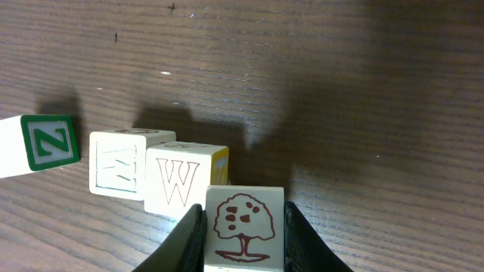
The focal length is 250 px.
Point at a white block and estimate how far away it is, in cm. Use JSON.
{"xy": [187, 165], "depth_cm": 10.4}
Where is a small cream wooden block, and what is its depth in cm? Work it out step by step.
Location: (244, 208)
Opposite edges: (207, 228), (283, 228)
Span in the image = 283 - 207 = 76 px
True span ≈ 2.7 cm
Depth = focal length × true span / span in the image = 250 × 2.7 / 76 = 8.9 cm
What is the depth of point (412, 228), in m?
0.115
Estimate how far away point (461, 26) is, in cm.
10.6
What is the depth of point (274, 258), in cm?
8.3
